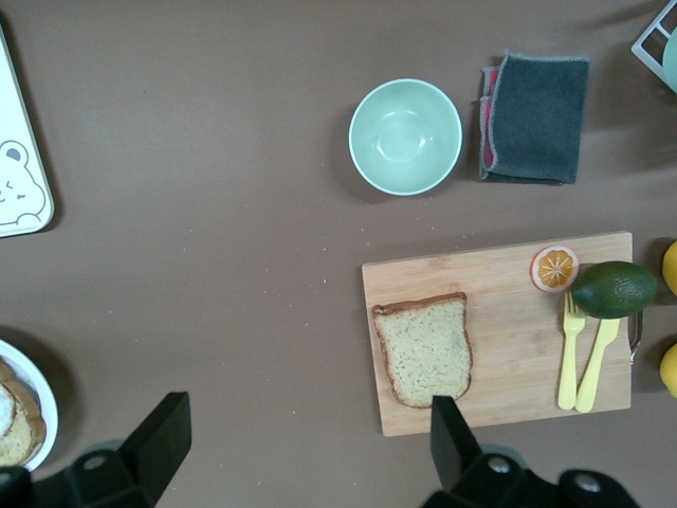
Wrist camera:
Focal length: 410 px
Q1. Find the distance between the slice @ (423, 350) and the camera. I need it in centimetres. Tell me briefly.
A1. That's 51.0 centimetres.

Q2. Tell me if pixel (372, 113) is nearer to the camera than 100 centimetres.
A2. Yes

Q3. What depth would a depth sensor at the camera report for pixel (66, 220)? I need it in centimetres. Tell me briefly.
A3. Estimated at 51.1 centimetres.

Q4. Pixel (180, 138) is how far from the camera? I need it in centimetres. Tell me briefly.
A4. Maybe 48.8 centimetres.

